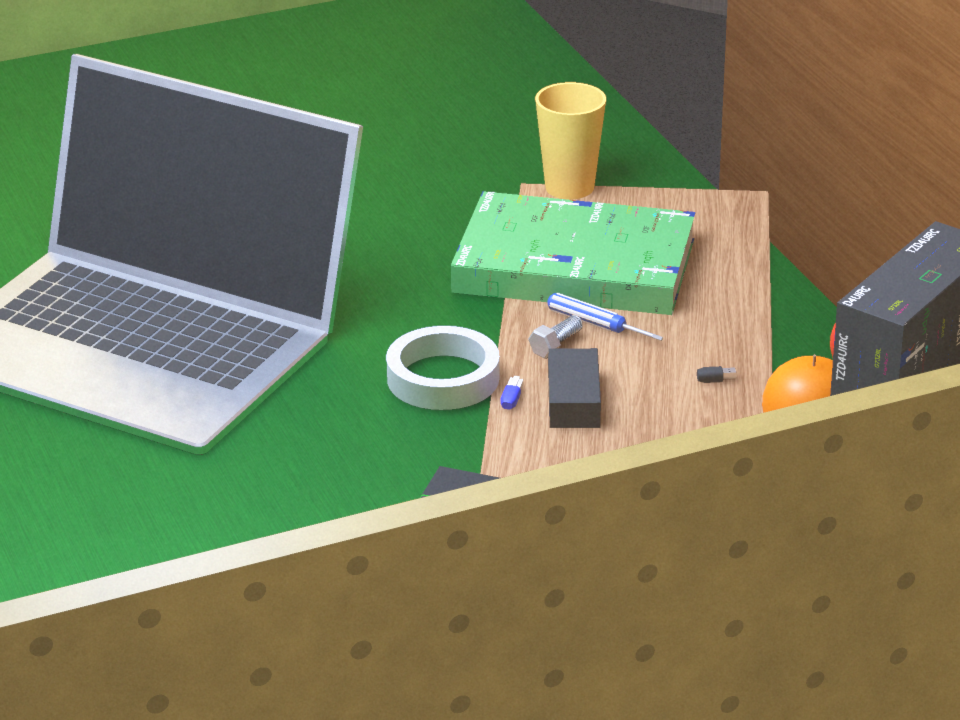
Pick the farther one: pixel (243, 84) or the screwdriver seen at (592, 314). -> pixel (243, 84)
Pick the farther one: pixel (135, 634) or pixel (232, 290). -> pixel (232, 290)
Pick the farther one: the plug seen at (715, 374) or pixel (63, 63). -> pixel (63, 63)
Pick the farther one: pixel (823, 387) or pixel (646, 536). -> pixel (823, 387)
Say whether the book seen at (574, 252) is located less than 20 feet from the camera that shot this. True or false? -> true
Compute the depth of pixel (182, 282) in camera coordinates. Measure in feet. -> 8.1
